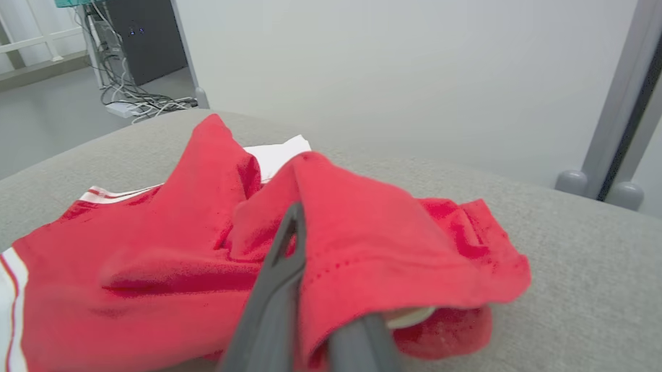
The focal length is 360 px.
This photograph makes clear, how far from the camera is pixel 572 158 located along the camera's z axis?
1.788 ft

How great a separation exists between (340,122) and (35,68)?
2.650 meters

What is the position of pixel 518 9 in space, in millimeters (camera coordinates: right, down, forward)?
(261, -247, 499)

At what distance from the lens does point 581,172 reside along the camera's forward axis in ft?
1.795

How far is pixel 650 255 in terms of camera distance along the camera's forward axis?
0.241m

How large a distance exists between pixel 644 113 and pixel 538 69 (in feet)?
0.473

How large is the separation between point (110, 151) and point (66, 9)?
2727mm

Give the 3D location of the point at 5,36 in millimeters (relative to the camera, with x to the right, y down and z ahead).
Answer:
(-2169, -1002, 2212)

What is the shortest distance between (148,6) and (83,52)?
102.4 cm

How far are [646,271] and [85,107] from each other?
231.9cm

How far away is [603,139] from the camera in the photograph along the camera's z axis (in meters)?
0.515

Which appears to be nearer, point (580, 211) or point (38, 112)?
point (580, 211)

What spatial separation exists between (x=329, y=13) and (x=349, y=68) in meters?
0.110

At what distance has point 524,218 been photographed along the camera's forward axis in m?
0.280

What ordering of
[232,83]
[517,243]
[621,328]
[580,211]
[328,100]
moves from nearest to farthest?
[621,328] < [517,243] < [580,211] < [328,100] < [232,83]

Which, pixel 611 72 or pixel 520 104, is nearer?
pixel 611 72

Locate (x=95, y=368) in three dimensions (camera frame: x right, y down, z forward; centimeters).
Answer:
(-12.0, 9.3, 17.0)

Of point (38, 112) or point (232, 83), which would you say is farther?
point (38, 112)

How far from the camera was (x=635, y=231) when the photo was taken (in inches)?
10.49

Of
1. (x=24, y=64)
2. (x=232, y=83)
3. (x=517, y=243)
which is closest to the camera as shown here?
(x=517, y=243)

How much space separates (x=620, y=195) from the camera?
521mm

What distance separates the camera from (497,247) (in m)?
0.215

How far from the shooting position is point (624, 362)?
174 millimetres
